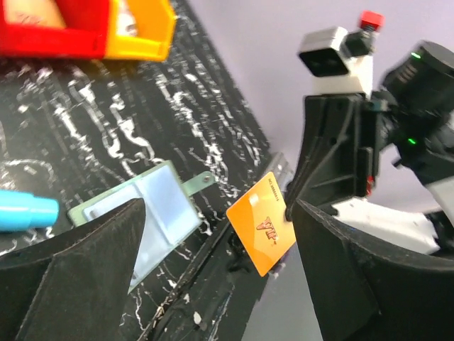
forward reach from the fingertips to the thin orange plastic credit card at [264, 230] = 3.4 cm
the blue cylinder at [24, 211] distance along gripper axis = 3.4 cm
required lateral move for the blue cylinder at [24, 211] = left
the thin orange plastic credit card at [264, 230] lateral offset from the jaws = right by 3.8 cm
